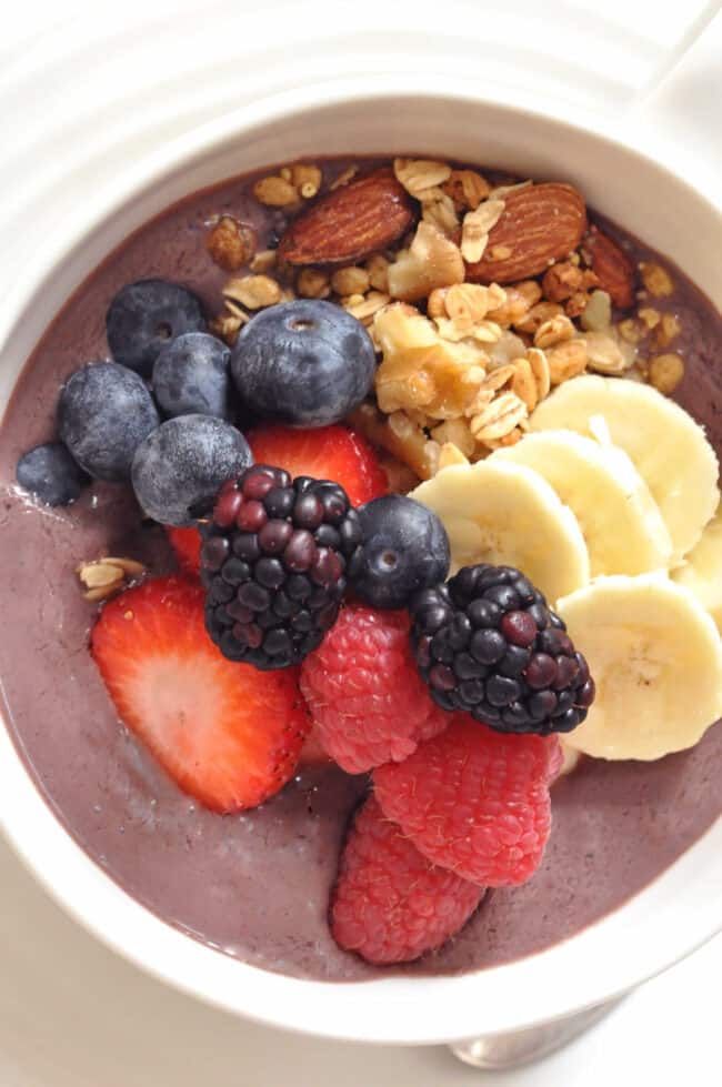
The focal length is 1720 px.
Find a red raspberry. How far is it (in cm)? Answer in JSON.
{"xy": [475, 799], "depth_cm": 20.7}
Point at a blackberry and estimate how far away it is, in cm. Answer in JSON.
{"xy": [274, 564], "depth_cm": 19.2}
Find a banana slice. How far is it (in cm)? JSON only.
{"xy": [647, 446], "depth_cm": 22.5}
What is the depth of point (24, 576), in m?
0.216
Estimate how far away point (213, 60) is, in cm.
22.7
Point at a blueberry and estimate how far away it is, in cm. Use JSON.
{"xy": [303, 363], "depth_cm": 20.7}
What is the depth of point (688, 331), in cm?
22.7
